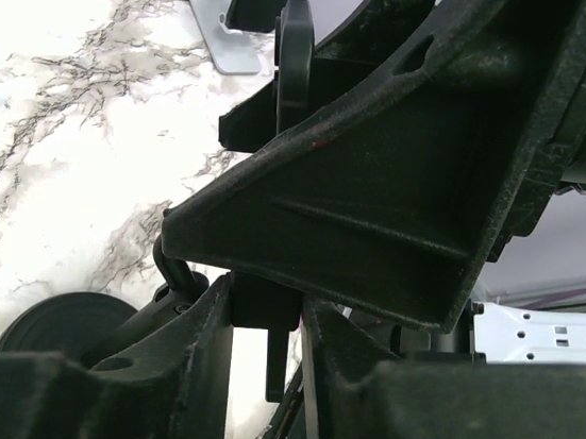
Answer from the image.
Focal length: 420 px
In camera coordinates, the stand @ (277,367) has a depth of 15.5 cm.
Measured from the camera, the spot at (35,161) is 31.2 cm away.
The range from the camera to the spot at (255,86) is 49.7 cm.
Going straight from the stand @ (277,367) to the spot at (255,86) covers 40.4 cm.
